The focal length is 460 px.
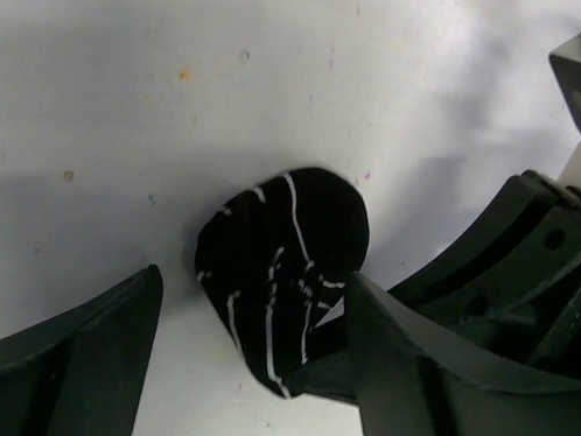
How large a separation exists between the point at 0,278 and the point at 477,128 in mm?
225

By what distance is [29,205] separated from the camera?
117mm

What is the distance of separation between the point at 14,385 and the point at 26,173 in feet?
0.22

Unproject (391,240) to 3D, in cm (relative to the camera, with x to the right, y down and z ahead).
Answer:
(5.0, 1.1, 23.2)

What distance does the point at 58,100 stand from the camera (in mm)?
113

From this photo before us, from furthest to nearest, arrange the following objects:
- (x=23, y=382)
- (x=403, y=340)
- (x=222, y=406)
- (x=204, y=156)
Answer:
(x=222, y=406)
(x=204, y=156)
(x=403, y=340)
(x=23, y=382)

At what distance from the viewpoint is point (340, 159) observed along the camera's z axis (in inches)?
7.33

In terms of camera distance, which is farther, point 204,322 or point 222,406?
point 222,406

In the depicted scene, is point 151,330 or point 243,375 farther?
point 243,375

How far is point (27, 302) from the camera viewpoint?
12.6cm

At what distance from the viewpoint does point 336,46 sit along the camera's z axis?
16.4 centimetres

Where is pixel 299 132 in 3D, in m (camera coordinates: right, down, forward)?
(0.003, -0.031, 0.168)

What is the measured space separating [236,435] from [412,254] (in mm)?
128

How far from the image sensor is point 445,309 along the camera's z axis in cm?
16.8

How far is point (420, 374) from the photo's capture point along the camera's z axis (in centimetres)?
7.5

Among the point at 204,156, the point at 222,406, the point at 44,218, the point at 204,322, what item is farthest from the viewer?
the point at 222,406

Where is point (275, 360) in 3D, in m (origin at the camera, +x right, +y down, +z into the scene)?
(-0.006, 0.057, 0.181)

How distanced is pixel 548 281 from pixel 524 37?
0.493 ft

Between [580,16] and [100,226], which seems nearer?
[100,226]

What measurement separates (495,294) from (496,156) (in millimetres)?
134

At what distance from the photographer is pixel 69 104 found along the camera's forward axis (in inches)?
4.52

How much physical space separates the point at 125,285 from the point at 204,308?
0.05 metres

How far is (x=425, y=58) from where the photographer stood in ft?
0.65
